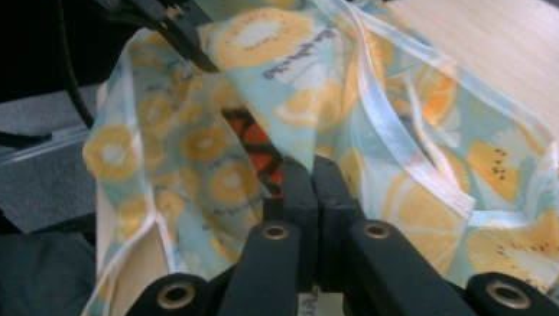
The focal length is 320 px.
Is the distance from the camera to the surface at 345,250 greater than the distance to the surface at 77,150? Write 1 for yes and 0 for no.
0
Estimate depth: the surface at 523,295. Give it in cm.
5.5
What's the distance from my viewpoint to the surface at 19,133 in cm?
126.1
What depth would a depth sensor at the camera report for the surface at 240,309 in cm?
5.0
Calculate the distance from the surface at 523,295 to the surface at 94,191. Give it in cm.
123.1
Please identify which of the surface at 94,191 and the surface at 292,95 is nearest the camera.
surface at 292,95
